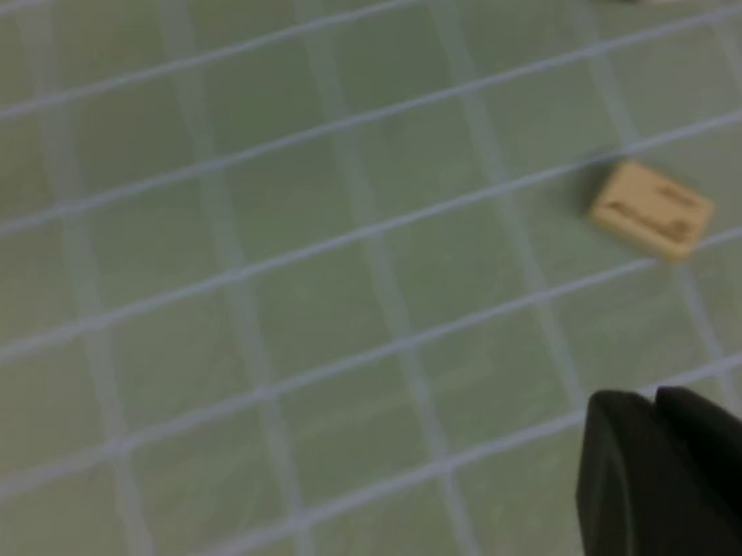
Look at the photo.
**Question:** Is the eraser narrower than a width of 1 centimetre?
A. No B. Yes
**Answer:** A

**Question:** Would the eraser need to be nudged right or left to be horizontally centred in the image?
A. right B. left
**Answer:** B

